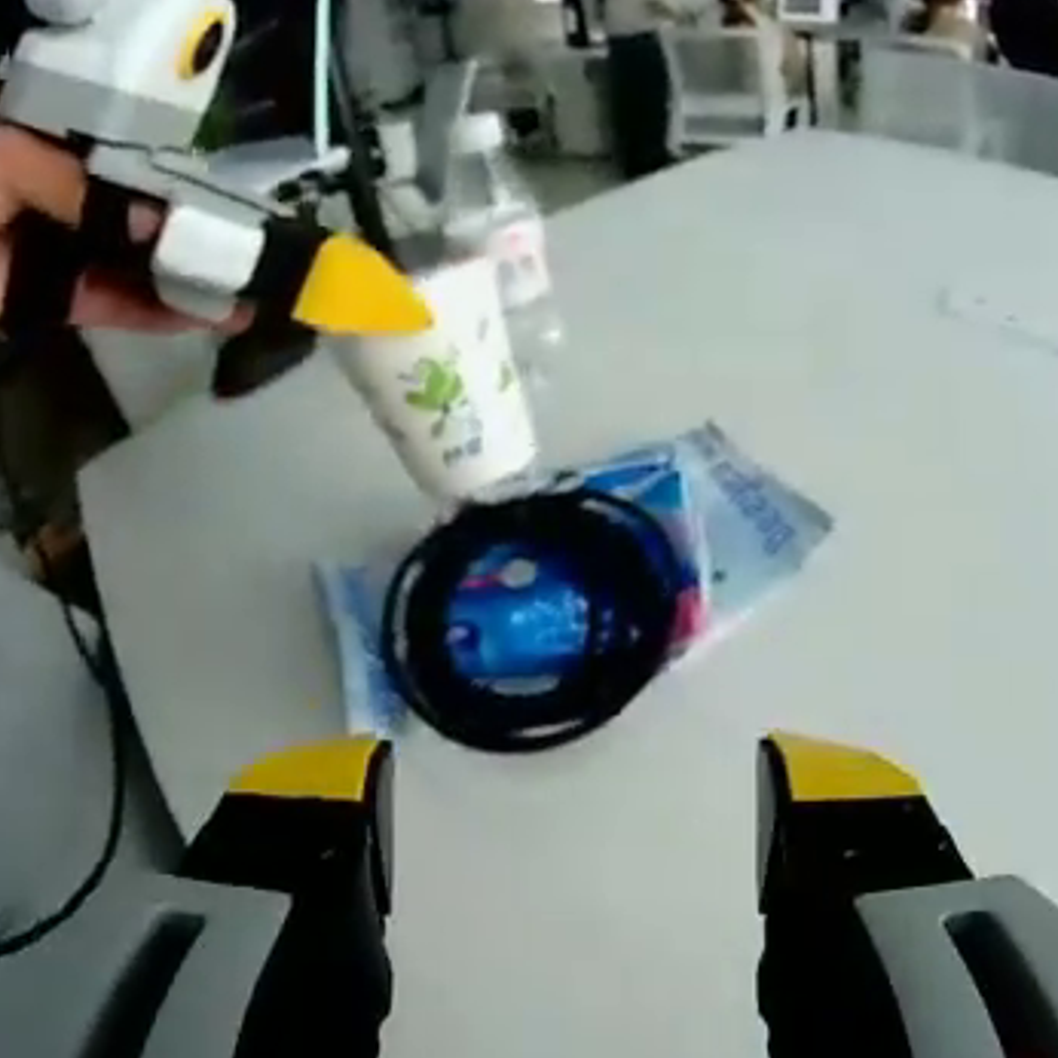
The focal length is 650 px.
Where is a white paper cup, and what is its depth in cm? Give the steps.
Pixel: (444, 395)
Opposite edges: (374, 418), (509, 354)
Apparent span = sqrt((509 - 374)**2 + (418 - 354)**2) = 149 px
True span ~ 5.8 cm
Distance from the camera = focal length * true span / apparent span = 650 * 5.8 / 149 = 25.3 cm
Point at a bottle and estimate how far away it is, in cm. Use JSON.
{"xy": [493, 209], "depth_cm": 35.3}
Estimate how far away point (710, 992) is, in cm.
14.0
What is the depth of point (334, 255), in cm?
19.5
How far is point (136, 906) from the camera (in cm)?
4.7
